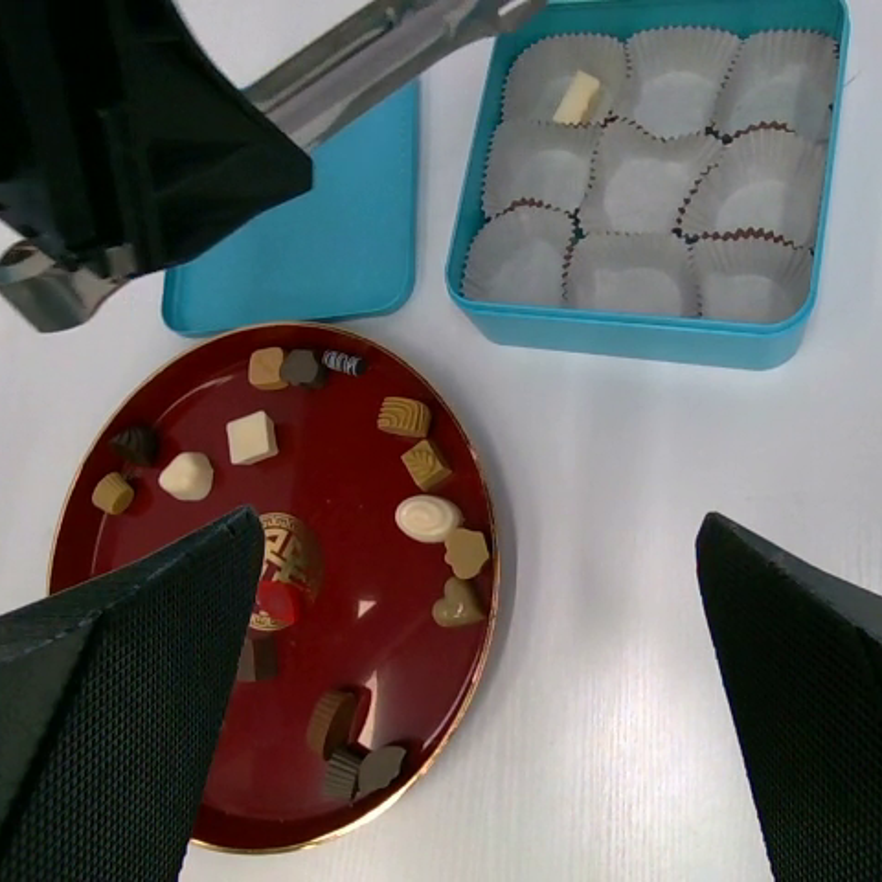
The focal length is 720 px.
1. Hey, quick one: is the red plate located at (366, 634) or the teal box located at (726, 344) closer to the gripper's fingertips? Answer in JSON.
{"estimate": "teal box"}
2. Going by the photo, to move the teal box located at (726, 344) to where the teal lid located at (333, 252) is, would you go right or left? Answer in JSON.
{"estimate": "left"}
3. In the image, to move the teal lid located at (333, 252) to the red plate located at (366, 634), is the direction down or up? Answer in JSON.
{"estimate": "down"}
